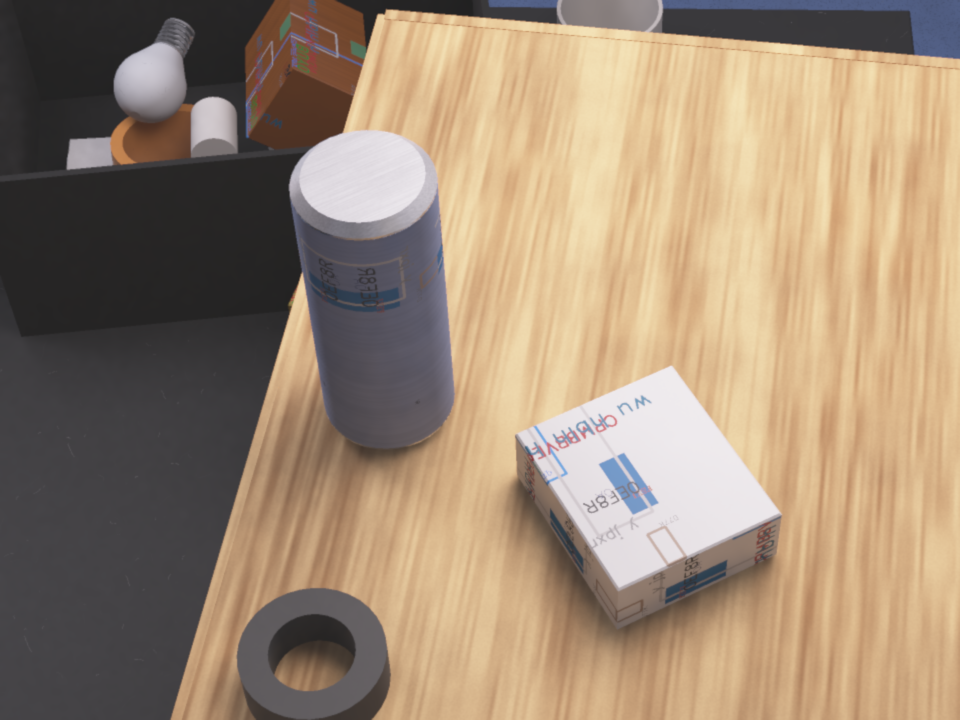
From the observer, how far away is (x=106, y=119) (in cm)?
171.0

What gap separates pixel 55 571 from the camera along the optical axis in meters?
1.437

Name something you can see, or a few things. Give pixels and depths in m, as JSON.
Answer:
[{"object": "cylinder", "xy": [213, 128], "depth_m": 1.513}, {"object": "box", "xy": [303, 72], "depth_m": 1.482}]

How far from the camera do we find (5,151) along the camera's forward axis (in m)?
1.551

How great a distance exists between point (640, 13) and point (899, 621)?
101.9 centimetres

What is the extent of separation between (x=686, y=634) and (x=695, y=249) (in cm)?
19.1

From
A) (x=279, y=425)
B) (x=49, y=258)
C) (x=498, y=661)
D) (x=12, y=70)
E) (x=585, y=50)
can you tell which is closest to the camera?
(x=498, y=661)

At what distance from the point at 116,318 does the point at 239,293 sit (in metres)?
0.097

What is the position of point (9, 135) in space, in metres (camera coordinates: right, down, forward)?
(-0.361, -0.172, 1.574)

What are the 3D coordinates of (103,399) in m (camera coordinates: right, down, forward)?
(-0.281, 0.030, 1.530)

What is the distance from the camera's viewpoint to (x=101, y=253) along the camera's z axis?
4.940 ft

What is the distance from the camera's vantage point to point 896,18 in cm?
175.2

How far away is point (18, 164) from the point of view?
62.94 inches

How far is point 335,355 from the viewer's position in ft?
2.546

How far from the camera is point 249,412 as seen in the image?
1.517m

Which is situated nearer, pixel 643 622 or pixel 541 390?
pixel 643 622

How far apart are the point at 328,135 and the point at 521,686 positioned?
83.2cm

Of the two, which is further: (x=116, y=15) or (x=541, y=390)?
(x=116, y=15)
